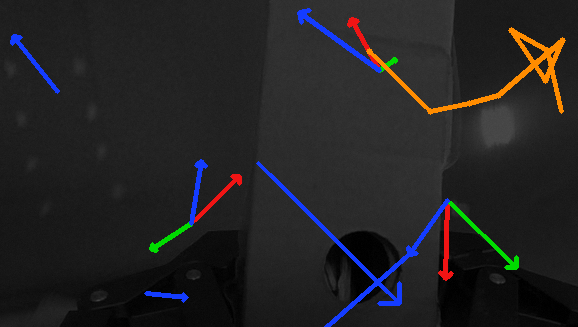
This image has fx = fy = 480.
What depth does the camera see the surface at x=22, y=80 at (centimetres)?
about 54 cm

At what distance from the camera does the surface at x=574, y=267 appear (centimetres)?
about 66 cm

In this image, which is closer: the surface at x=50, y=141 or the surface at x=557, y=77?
the surface at x=50, y=141

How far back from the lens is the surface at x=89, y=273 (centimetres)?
about 52 cm

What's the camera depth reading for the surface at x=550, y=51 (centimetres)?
about 69 cm

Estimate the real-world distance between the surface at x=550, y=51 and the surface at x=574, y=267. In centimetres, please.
about 32 cm

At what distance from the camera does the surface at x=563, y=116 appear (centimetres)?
about 68 cm

